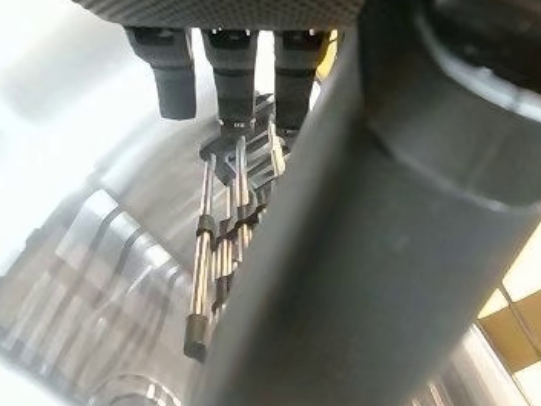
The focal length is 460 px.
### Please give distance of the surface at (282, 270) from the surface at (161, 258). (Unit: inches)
17.1 in.

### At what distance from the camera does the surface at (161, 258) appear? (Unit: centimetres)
47.7 cm.

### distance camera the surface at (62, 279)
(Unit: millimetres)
379 mm.

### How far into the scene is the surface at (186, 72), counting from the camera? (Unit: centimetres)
13.3 cm.

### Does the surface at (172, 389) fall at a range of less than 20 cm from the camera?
No.

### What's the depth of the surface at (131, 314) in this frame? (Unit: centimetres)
41.5 cm.

